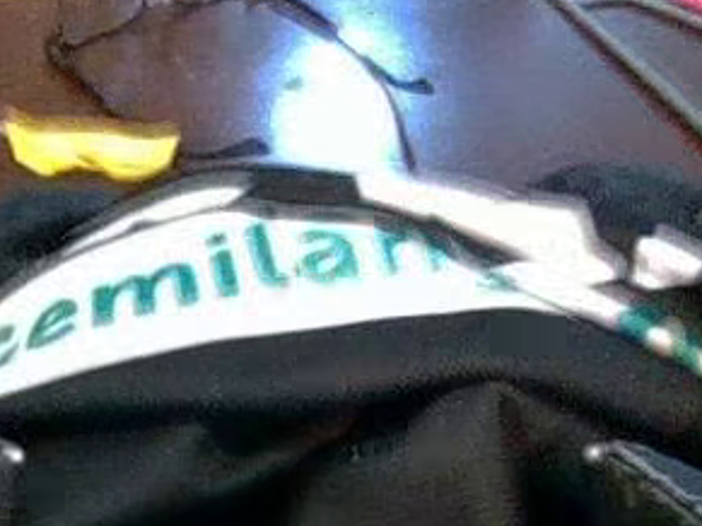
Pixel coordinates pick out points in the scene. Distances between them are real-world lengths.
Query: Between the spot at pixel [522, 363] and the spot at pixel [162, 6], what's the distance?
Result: 17.6 inches.
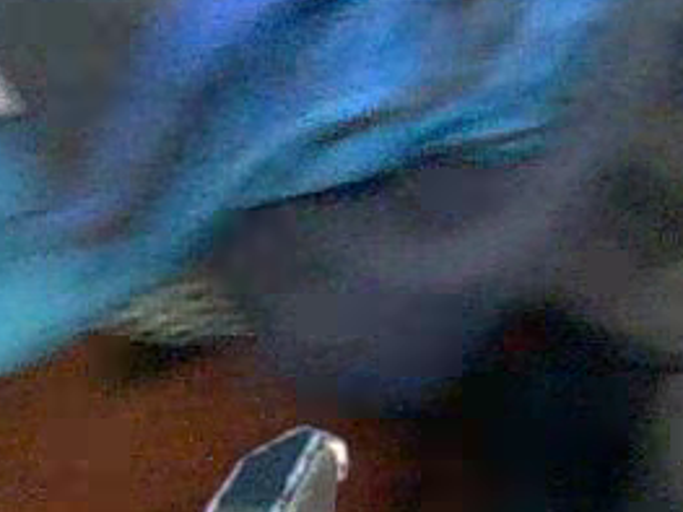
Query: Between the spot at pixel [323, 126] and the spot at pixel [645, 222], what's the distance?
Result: 3.0 inches.
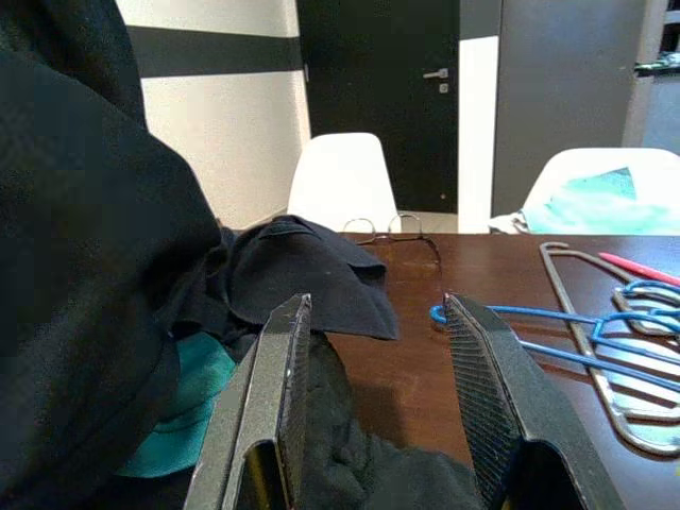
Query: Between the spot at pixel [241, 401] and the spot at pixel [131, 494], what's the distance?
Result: 4.4 inches.
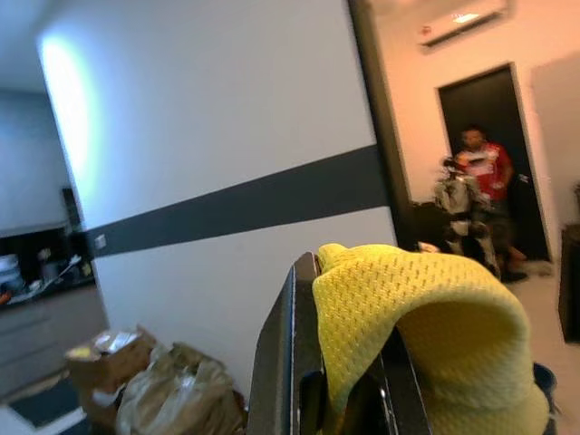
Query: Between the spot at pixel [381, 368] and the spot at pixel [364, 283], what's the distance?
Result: 0.6 inches.
